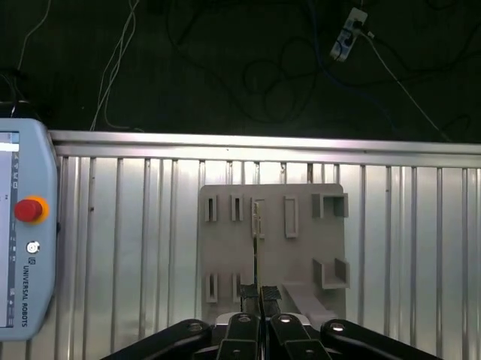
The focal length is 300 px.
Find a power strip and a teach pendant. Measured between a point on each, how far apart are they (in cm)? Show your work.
Power strip: at (347, 41), depth: about 128.9 cm
Teach pendant: at (26, 240), depth: about 39.1 cm
Difference in the image plane: about 102.9 cm
Depth difference = 128.9 - 39.1 = 89.8 cm
Straight-line distance = sqrt(difference in the image plane^2 + depth difference^2) = sqrt(102.9^2 + 89.8^2) = 136.6 cm
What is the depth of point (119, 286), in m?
0.427
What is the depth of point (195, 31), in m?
1.287
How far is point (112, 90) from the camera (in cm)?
126.7
